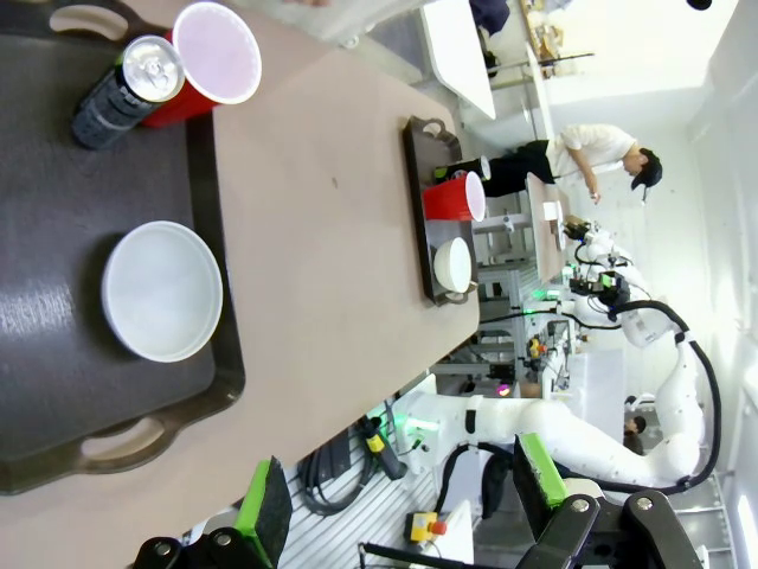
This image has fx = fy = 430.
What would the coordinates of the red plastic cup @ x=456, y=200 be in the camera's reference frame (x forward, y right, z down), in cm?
[80.2, 16.7, -17.8]
